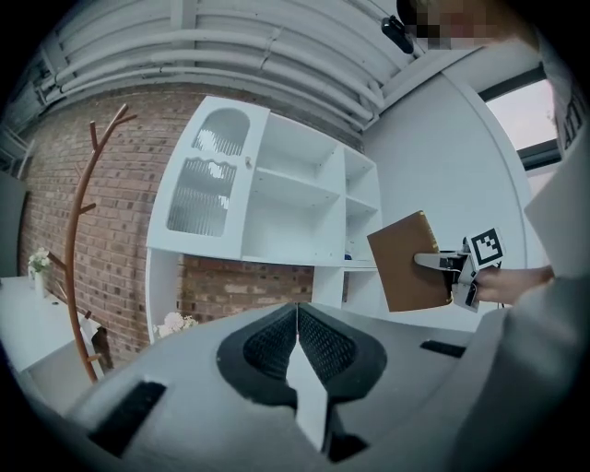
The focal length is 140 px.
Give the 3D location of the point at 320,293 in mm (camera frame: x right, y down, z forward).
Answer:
(131, 302, 676)

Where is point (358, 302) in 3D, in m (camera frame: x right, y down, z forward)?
(0.382, 0.411, 0.749)

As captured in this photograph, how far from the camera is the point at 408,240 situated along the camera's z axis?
27.4 centimetres

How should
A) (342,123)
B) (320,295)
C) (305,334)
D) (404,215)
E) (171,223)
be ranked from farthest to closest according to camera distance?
(342,123), (404,215), (320,295), (171,223), (305,334)

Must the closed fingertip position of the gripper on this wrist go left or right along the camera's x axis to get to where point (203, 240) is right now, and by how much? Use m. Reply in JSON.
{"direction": "left", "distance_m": 0.277}

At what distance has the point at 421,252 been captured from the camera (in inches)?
9.77

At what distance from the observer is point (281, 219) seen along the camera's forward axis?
2.413ft

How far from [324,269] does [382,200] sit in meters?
0.854

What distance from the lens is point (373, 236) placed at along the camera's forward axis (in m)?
0.364

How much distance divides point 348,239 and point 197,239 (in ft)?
2.754

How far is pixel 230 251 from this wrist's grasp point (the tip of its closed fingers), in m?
0.346

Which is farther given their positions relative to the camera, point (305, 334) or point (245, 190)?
point (245, 190)

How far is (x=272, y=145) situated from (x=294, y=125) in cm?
18.3

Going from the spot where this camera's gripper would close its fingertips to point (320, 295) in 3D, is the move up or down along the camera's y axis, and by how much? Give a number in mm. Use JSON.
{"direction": "down", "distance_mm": 258}

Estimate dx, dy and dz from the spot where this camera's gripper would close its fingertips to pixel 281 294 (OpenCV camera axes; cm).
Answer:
(-8.5, 29.3, 65.7)

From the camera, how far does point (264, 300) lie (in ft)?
2.378

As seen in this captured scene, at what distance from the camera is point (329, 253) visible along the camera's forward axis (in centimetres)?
63.9

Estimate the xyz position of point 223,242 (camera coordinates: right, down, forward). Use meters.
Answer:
(-0.212, 0.024, 0.387)

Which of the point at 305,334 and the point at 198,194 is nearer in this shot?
the point at 305,334

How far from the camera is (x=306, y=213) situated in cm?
79.7

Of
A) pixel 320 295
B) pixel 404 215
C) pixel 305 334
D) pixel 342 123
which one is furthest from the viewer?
pixel 342 123

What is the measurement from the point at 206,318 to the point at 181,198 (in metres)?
0.611

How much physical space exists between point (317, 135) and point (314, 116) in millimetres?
739

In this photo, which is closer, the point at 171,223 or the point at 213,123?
the point at 171,223

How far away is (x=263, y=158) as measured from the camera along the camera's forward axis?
722 mm

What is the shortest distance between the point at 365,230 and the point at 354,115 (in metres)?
1.120

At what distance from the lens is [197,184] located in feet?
1.231
